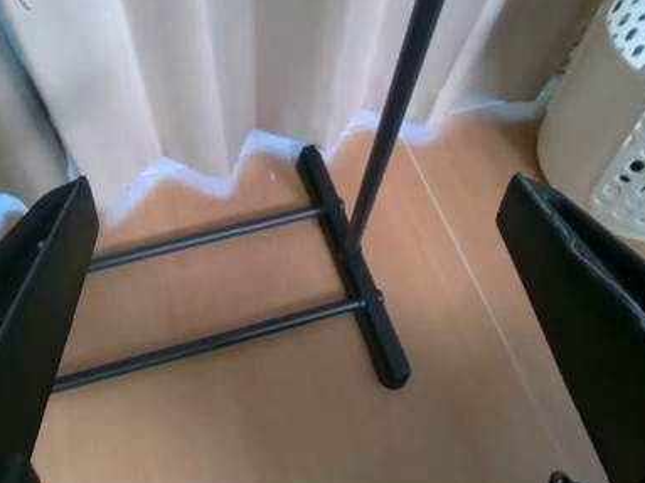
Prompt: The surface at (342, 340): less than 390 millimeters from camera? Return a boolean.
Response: False

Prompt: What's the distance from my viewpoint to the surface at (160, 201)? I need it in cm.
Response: Approximately 88.4 centimeters.

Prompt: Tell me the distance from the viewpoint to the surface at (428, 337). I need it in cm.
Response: Approximately 82.9 centimeters.

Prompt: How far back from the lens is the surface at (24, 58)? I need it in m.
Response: Approximately 0.537 meters.

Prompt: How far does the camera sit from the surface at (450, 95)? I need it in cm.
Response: Approximately 92.2 centimeters.

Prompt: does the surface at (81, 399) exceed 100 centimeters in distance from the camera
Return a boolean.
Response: False

